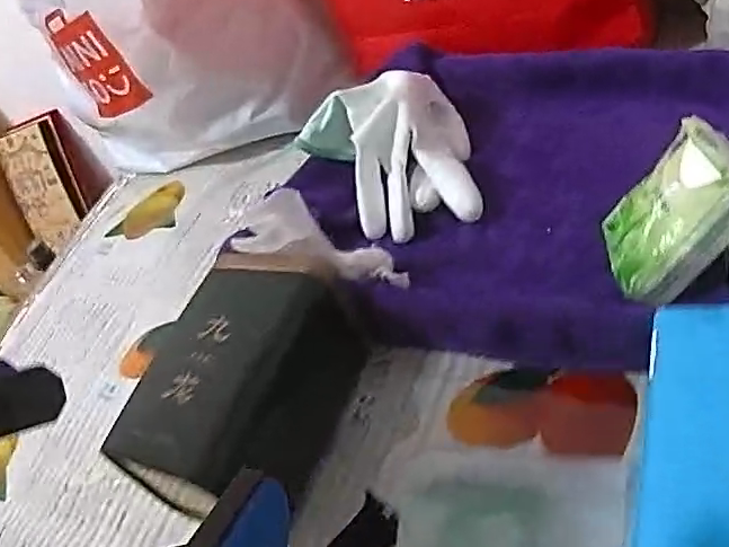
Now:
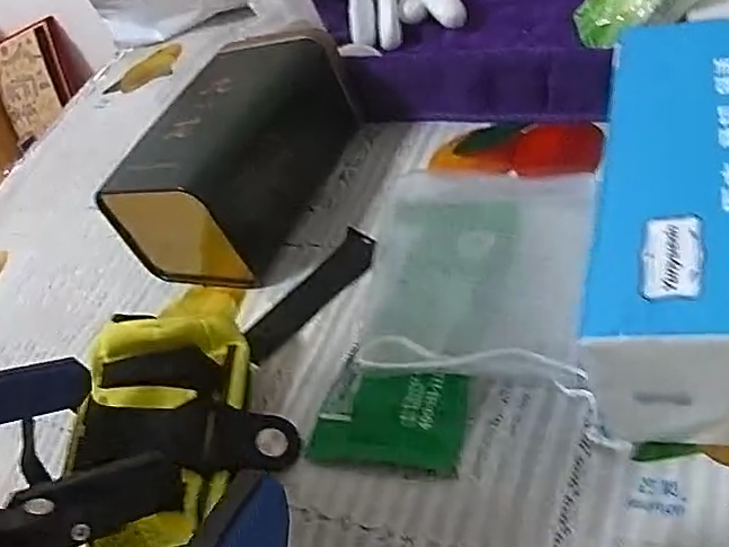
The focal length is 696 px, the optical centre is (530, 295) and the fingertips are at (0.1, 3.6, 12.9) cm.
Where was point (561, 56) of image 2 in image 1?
[589, 315]
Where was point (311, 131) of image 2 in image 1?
[319, 372]
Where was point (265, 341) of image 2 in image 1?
out of view
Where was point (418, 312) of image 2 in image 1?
out of view
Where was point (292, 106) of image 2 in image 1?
[295, 364]
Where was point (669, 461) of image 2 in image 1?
out of view
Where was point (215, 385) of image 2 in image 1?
out of view
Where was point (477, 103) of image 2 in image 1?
[498, 345]
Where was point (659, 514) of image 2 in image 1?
out of view
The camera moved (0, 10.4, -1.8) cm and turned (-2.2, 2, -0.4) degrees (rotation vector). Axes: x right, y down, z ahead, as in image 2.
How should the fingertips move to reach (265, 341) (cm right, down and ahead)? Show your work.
Same point in image 1: out of view, so can't triangulate
Depth by eye ~ 27.3 cm
Right of the camera ~ -11.0 cm
Down from the camera ~ 1.9 cm
From the fingertips = (right, down, depth) - fingertips = (-11.0, 1.9, 27.3) - (0.1, 3.6, 12.9) = (-11.1, -1.7, 14.4) cm
Is that point where the fingertips would close? no
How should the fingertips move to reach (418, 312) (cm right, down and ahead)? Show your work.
Same point in image 1: out of view, so can't triangulate
Depth by eye ~ 26.3 cm
Right of the camera = (x - centre x) * depth / focal length = (418 - 530) * 26.3 / 696 = -4.2 cm
Down from the camera = (y - centre y) * depth / focal length = (312 - 295) * 26.3 / 696 = 0.6 cm
From the fingertips = (right, down, depth) - fingertips = (-4.2, 0.6, 26.3) - (0.1, 3.6, 12.9) = (-4.3, -3.0, 13.4) cm
Is that point where the fingertips would close? no
